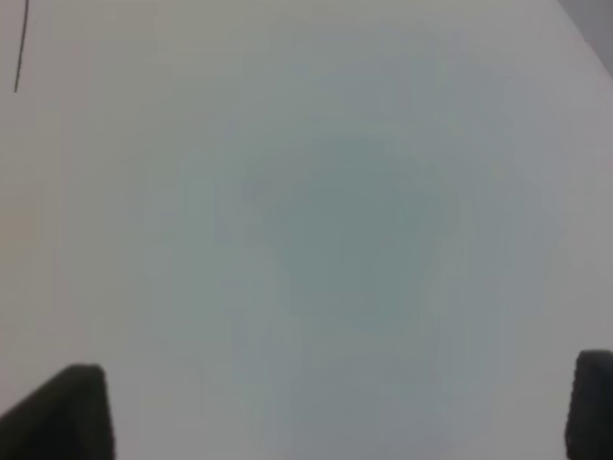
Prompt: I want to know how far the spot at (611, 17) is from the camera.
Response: 20.8 in

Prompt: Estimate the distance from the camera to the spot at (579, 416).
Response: 4.6 in

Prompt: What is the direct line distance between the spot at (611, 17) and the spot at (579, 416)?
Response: 19.6 in

